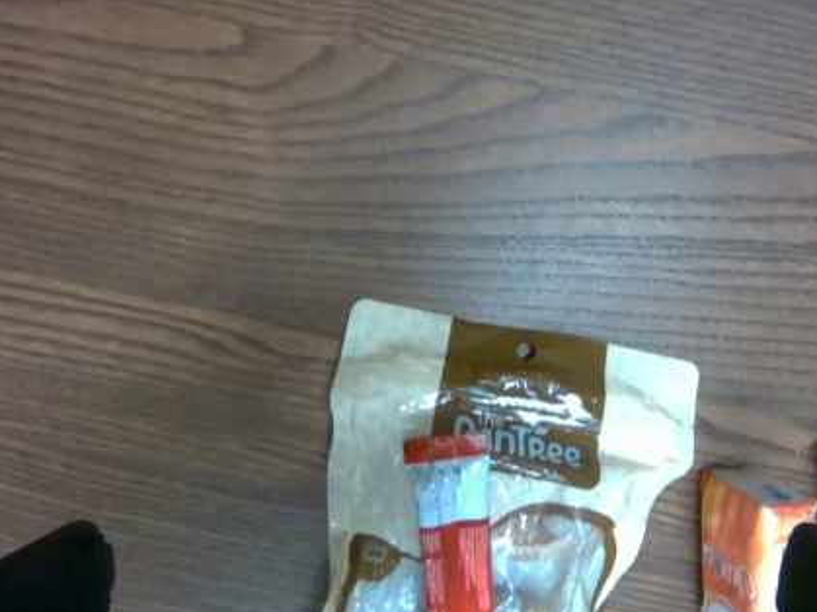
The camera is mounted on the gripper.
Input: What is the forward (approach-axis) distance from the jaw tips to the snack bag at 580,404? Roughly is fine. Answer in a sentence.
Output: Along where the gripper points, the separation between its tips and the snack bag at 580,404 is 0.15 m.
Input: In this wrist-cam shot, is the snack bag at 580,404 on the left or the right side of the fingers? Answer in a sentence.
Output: Measured against the claw, the snack bag at 580,404 lies right.
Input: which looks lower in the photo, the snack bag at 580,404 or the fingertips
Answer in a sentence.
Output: The fingertips are lower in the photo.
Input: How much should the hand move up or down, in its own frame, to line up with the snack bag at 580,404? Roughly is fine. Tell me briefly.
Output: It's 0.07 m down.
